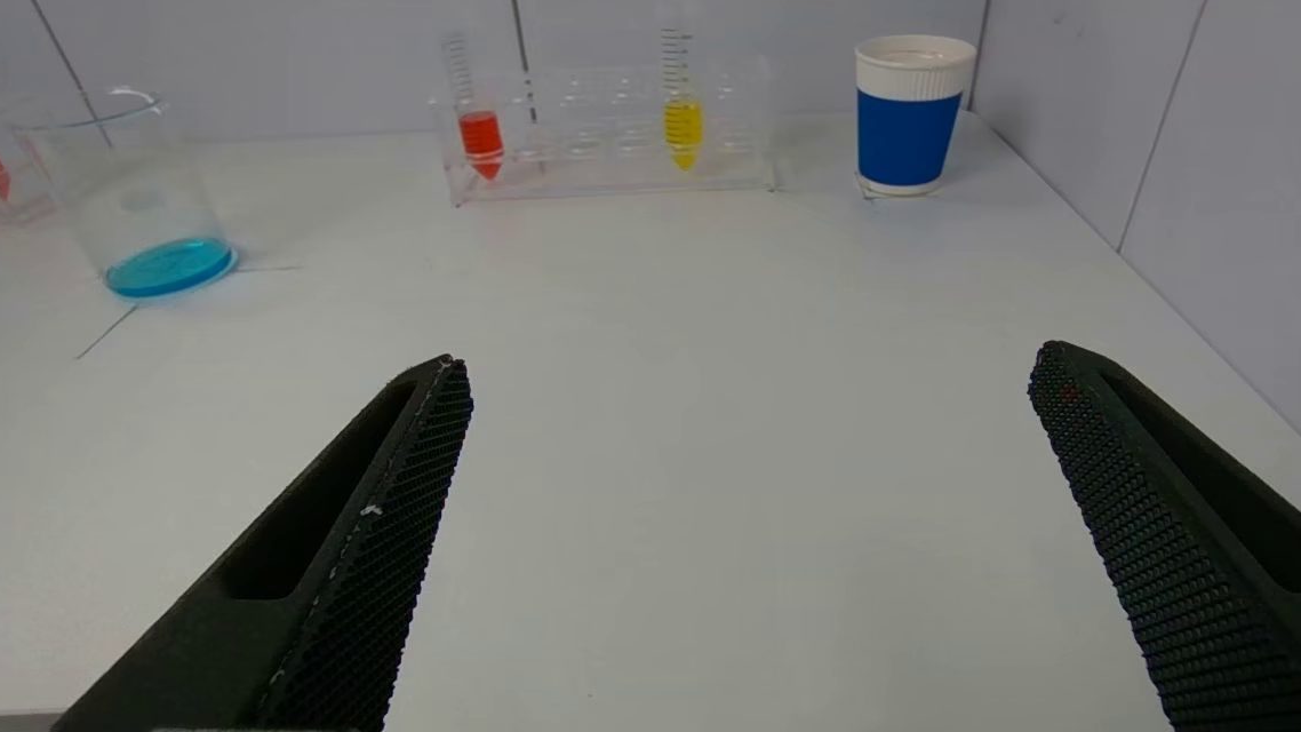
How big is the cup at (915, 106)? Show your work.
Physical span ≈ 11.0 cm
Endpoints: (915, 34), (915, 195)
Span in pixels = 195 - 34 = 161 px
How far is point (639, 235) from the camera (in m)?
0.49
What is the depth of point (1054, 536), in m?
0.28
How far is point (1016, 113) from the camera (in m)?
0.58
